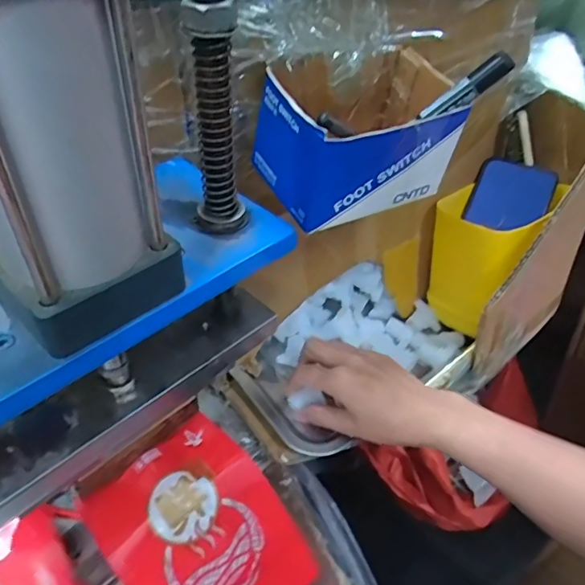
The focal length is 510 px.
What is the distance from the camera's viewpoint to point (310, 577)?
39.1cm

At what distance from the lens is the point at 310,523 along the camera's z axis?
522 mm

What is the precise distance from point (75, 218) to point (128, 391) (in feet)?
0.467

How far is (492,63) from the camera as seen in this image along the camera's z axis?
0.307m

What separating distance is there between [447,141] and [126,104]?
0.227 meters

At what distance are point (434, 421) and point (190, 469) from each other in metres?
0.188

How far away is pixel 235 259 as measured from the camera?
287 millimetres

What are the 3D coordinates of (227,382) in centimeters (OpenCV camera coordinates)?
(-6.4, 8.8, 49.6)

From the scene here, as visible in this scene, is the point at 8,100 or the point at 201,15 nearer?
the point at 8,100

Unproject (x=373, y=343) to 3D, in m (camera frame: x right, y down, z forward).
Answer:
(0.084, 0.053, 0.527)

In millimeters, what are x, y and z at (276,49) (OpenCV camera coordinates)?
(-11, -157, 329)

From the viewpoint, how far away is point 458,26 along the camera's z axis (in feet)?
1.450

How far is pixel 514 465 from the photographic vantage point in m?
0.377

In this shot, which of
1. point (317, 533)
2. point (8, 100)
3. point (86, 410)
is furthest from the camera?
point (317, 533)

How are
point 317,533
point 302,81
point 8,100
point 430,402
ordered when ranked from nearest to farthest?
point 8,100 < point 302,81 < point 430,402 < point 317,533

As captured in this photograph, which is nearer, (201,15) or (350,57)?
(201,15)

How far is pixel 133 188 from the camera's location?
22.4cm

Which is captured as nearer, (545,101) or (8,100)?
(8,100)

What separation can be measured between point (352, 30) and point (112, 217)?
0.234 m

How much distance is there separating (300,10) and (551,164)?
341mm

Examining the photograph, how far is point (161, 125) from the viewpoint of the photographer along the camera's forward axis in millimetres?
351

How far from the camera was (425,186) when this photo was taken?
1.208 feet

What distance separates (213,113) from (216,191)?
0.047 m
